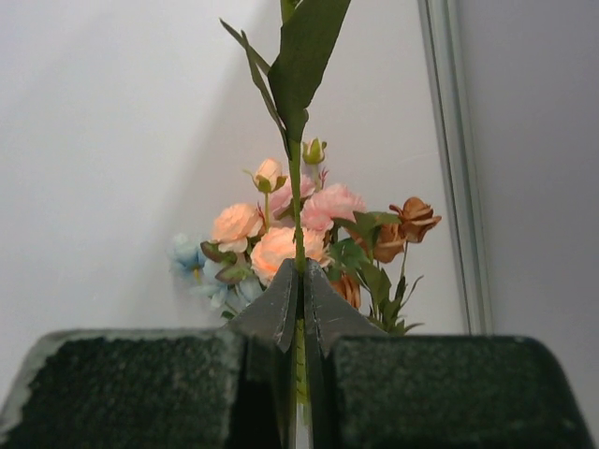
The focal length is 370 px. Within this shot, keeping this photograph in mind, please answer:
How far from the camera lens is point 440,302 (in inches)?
21.46

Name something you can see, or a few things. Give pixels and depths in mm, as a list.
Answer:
- leafy green stem (301, 75): 94 mm

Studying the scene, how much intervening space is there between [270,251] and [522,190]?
11.31 inches

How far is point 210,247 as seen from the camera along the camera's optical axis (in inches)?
14.10

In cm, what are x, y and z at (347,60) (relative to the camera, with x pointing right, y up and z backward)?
(5.2, 19.9, -43.5)

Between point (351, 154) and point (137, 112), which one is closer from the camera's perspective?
point (137, 112)

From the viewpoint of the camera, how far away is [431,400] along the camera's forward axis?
30 millimetres

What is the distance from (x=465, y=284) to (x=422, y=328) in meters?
0.092

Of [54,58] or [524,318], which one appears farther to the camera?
[524,318]

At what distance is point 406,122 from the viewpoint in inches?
18.39

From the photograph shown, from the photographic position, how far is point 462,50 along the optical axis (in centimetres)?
43.7

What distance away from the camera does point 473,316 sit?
537mm

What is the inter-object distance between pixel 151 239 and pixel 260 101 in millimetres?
213

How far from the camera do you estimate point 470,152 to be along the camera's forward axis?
466 millimetres

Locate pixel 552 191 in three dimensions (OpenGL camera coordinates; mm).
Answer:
(247, 36, -359)

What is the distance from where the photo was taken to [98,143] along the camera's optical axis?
0.410 metres

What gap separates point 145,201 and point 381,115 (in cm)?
30.7
